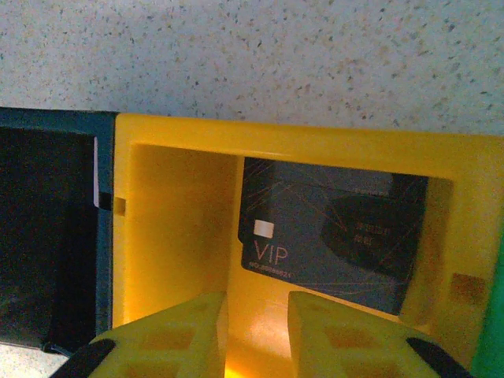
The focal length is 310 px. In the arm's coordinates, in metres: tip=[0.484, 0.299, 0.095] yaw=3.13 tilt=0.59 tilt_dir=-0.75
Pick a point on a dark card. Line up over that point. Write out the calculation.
Dark card: pixel (315, 228)
Going straight down, the gripper lands at: (320, 250)
Gap right in the picture ≈ -0.002 m
Gap up in the picture ≈ 0.011 m
Picture right, in the arm's axes = (cos(yaw), sin(yaw)) = (cos(3.13), sin(3.13)) = (-1.000, 0.012)
Picture up, in the arm's axes = (-sin(yaw), cos(yaw)) = (-0.012, -1.000)
Move = gap right × picture right + gap up × picture up = -0.002 × (-1.000, 0.012) + 0.011 × (-0.012, -1.000) = (0.002, -0.011) m
Goal = tip + move = (0.484, 0.299) + (0.002, -0.011) = (0.486, 0.288) m
Distance to move = √(0.002² + (-0.011)²) = 0.011 m
Lined up before moving (within 0.02 m)? 0.011 < 0.02, so yes
